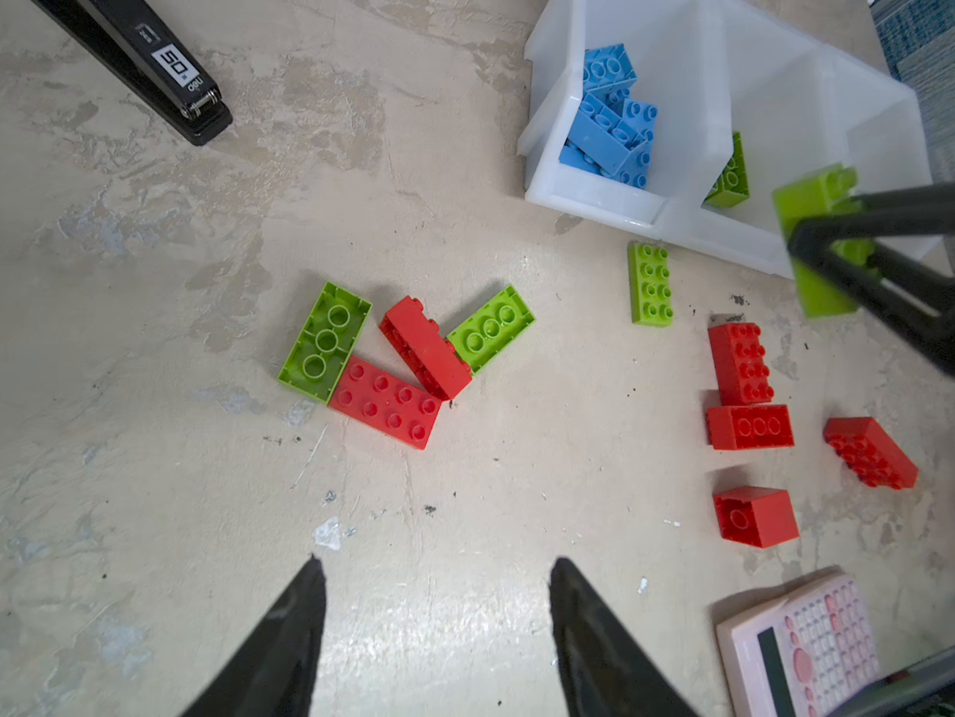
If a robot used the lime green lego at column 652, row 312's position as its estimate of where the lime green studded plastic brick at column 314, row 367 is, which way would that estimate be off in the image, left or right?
right
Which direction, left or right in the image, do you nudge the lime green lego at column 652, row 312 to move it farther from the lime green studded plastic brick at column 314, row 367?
right
